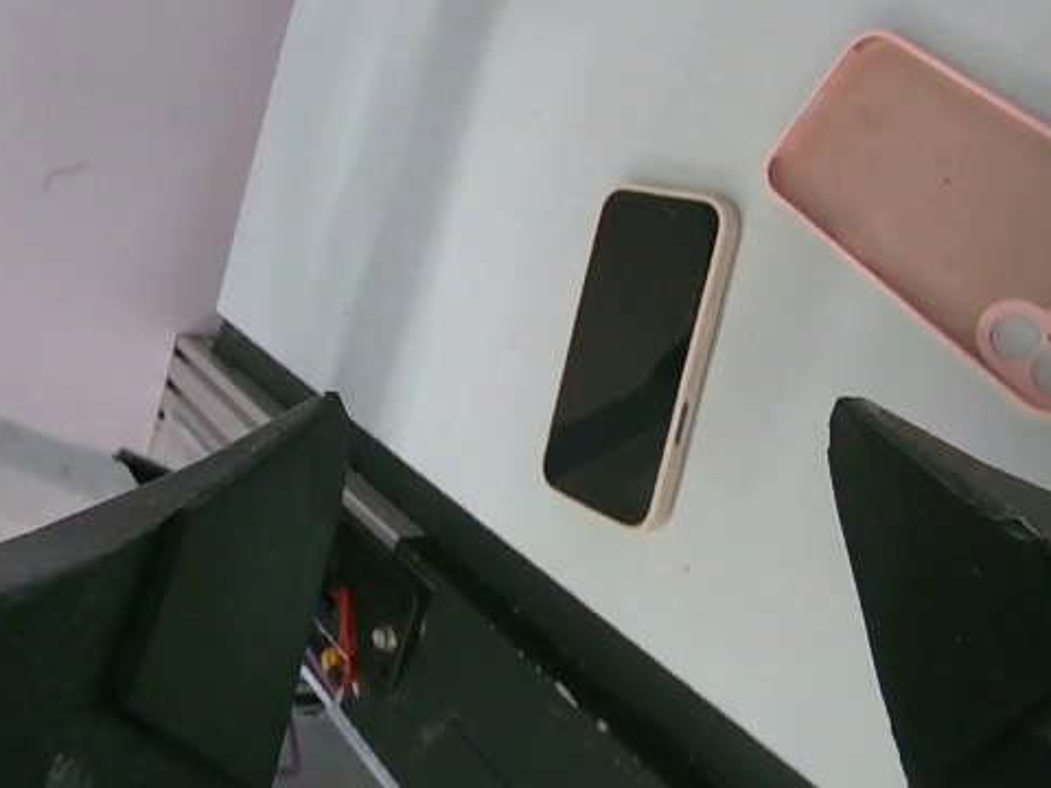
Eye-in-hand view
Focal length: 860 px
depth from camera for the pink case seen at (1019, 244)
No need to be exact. About 11 inches
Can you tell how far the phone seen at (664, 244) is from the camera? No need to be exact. About 15 inches
